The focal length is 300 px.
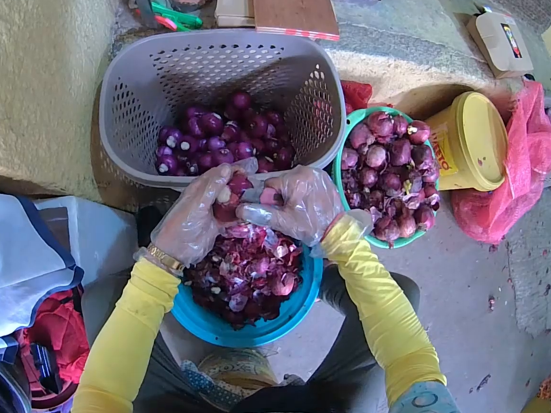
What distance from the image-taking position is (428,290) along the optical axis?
37.66 inches

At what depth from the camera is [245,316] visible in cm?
74.2

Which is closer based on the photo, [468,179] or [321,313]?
[468,179]

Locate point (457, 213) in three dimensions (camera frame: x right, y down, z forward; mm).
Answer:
(698, 34, 963)

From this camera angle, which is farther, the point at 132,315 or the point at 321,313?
the point at 321,313

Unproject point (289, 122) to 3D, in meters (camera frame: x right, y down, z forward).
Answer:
(0.045, -0.235, 0.812)

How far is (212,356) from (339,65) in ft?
2.746

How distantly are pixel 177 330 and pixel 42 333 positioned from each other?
46.1 cm

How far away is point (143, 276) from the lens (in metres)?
0.316

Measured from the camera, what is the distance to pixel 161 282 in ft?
1.071

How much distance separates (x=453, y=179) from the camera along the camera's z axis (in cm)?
80.0

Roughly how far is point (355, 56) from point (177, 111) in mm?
509

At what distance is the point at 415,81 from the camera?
0.728m

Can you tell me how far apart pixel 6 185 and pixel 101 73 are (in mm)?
310

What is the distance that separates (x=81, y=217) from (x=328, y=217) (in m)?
0.423

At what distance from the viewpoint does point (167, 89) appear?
0.672 metres

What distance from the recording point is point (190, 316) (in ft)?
2.229

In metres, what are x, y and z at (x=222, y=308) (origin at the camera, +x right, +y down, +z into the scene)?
(-0.134, 0.275, 0.749)

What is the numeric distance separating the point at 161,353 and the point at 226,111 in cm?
62.9

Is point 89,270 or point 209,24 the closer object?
point 89,270

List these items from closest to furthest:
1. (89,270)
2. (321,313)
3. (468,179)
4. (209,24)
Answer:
(89,270)
(209,24)
(468,179)
(321,313)

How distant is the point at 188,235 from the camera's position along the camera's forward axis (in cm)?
33.6

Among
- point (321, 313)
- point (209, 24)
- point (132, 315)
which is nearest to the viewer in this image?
point (132, 315)
